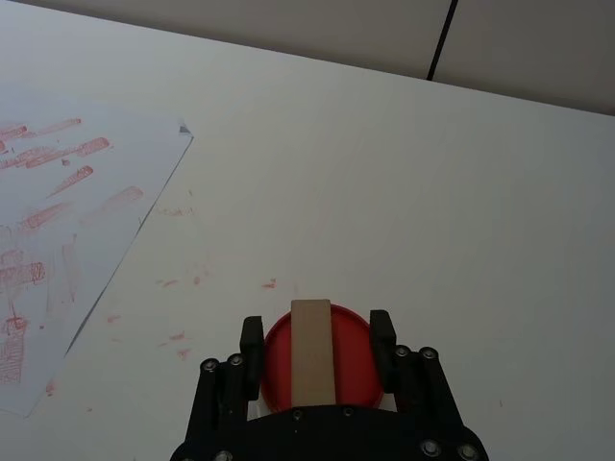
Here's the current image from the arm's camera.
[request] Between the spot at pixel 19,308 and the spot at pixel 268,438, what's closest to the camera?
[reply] spot at pixel 268,438
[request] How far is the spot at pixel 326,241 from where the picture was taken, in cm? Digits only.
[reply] 24.7
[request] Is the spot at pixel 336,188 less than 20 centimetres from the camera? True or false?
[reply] False.
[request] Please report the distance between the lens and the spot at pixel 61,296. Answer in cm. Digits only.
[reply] 22.4
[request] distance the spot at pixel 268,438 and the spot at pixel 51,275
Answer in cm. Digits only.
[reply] 19.7
